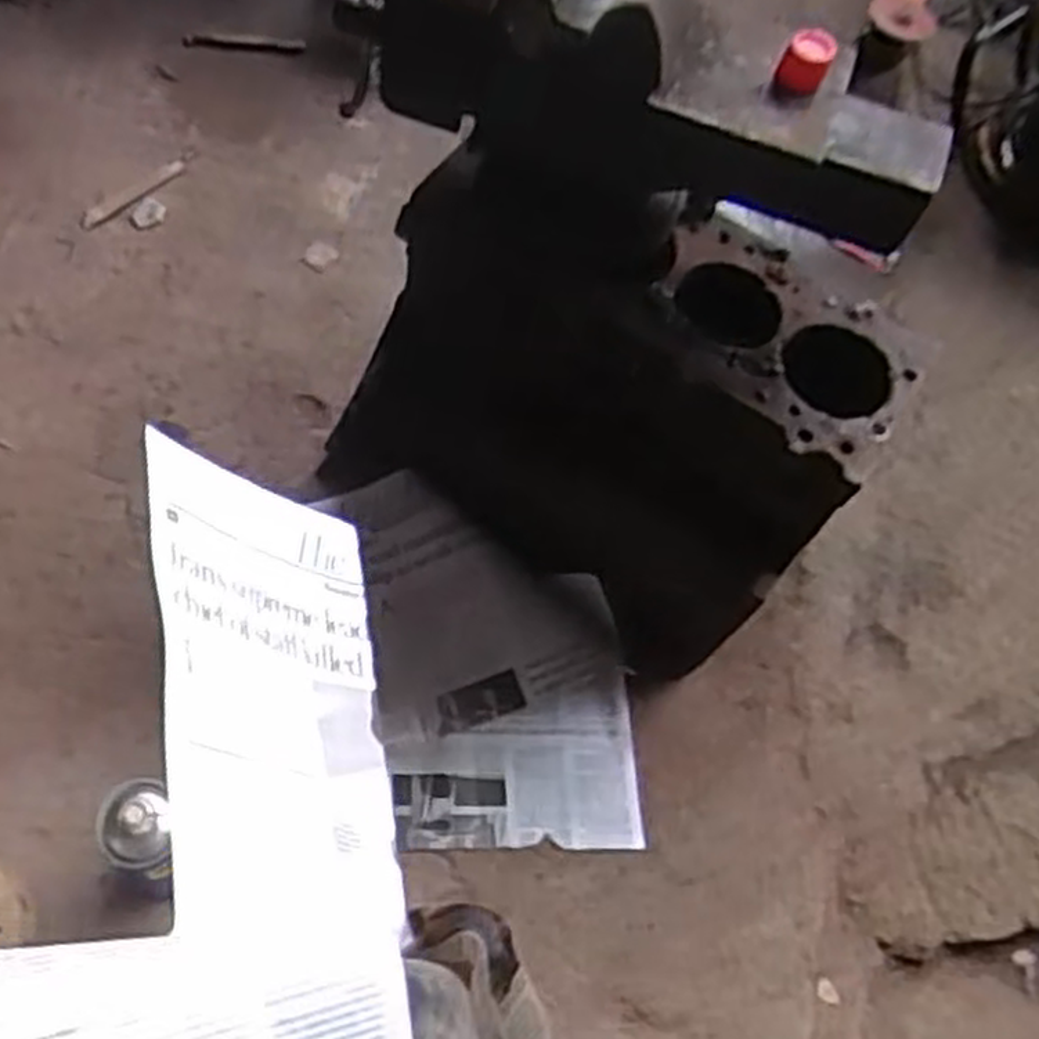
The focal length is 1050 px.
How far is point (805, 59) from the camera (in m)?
0.74
